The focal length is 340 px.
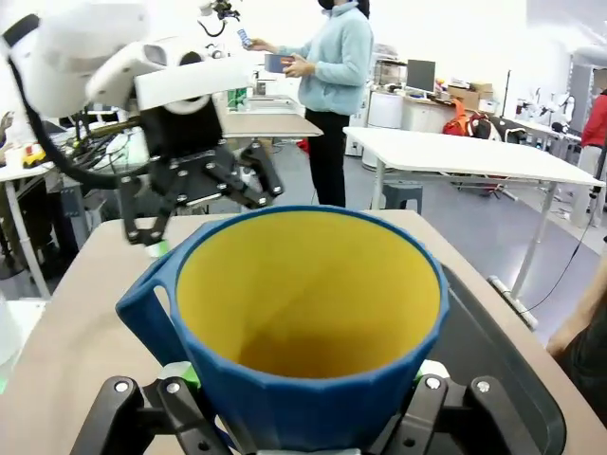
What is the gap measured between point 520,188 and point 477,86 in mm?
1374

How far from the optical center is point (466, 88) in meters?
3.48

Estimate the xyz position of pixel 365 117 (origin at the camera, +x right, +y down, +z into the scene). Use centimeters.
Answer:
(68.9, -134.5, 366.0)

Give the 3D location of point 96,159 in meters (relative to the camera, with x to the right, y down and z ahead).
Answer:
(-0.952, -0.350, 1.336)

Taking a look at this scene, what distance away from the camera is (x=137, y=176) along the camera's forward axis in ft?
0.90

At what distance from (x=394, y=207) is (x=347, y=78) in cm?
100.6

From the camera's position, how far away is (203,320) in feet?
0.34

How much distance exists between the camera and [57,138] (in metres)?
1.57

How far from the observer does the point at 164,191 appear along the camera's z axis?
11.13 inches

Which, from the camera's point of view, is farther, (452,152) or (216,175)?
(452,152)

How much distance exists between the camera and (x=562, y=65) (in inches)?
153.79

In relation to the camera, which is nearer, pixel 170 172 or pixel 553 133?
pixel 170 172

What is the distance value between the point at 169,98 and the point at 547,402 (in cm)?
41.5

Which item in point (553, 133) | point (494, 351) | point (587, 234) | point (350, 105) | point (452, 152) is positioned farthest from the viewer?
point (553, 133)

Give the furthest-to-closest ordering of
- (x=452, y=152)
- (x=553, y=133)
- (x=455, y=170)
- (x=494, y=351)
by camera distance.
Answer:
(x=553, y=133) > (x=452, y=152) > (x=455, y=170) > (x=494, y=351)

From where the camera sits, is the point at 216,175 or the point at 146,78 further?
the point at 216,175

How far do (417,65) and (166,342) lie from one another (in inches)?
156.88

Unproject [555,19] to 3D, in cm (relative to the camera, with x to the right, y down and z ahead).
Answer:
(403.9, -349.5, 355.7)

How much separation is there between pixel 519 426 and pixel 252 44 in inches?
87.59

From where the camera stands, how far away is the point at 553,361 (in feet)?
1.00

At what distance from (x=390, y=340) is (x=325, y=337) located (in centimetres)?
3.3

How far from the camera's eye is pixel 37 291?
1.56 metres

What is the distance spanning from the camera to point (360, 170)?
3554mm
